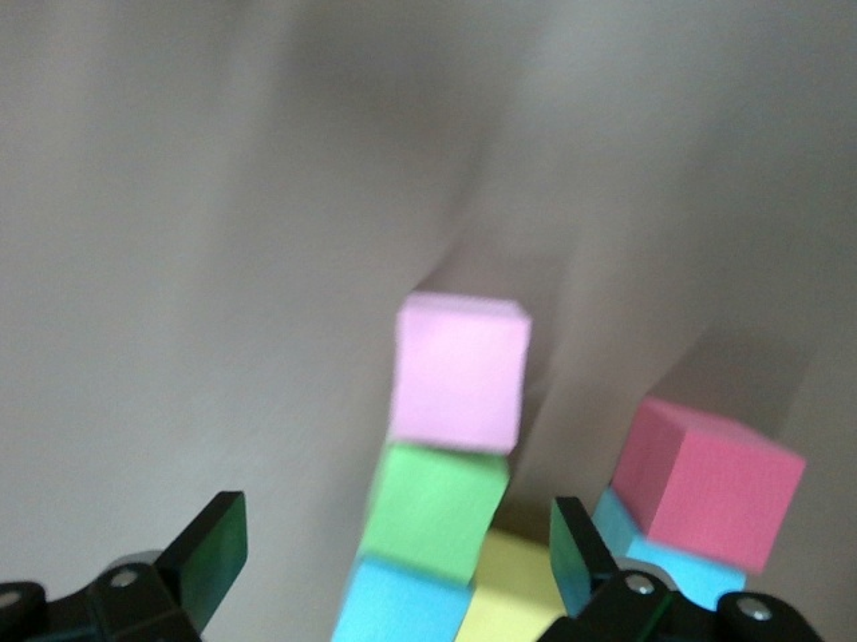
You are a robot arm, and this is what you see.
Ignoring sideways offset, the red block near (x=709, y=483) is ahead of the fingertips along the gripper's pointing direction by 7.7cm.
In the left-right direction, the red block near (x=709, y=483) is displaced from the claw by 14.0cm to the right.
